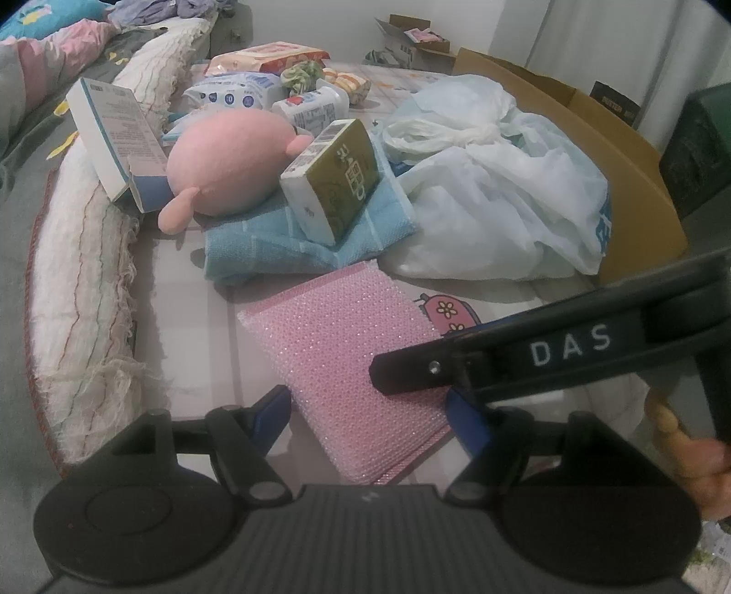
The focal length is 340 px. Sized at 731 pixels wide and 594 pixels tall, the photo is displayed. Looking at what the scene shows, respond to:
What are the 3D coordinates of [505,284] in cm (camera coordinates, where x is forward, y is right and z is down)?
(25.9, 10.7, -2.2)

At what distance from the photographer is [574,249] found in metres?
0.21

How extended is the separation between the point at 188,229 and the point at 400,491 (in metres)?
0.24

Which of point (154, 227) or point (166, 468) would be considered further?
point (154, 227)

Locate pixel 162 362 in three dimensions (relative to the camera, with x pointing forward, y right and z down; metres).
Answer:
(0.165, -0.118, 0.028)

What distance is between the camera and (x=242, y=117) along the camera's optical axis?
19.1 cm

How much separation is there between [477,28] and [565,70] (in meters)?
0.51

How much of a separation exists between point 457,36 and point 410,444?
210.3 centimetres

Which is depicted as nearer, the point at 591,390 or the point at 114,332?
the point at 114,332

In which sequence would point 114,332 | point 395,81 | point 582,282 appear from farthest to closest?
point 395,81
point 582,282
point 114,332

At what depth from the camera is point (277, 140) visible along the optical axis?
0.656ft

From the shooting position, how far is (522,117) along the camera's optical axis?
0.22 meters

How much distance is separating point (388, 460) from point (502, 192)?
18.0cm

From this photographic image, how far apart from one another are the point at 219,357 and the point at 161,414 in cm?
9.5

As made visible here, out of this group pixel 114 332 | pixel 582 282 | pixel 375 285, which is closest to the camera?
pixel 114 332

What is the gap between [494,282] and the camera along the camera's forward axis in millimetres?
258

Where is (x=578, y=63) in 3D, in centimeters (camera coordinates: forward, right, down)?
(113.6, 103.6, -124.9)

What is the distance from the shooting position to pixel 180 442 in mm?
83

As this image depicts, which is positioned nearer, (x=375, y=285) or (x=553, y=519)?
(x=553, y=519)

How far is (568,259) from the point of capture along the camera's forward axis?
0.21 m

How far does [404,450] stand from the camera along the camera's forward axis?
0.476 ft

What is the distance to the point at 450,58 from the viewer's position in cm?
143.4

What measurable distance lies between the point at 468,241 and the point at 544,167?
75 millimetres
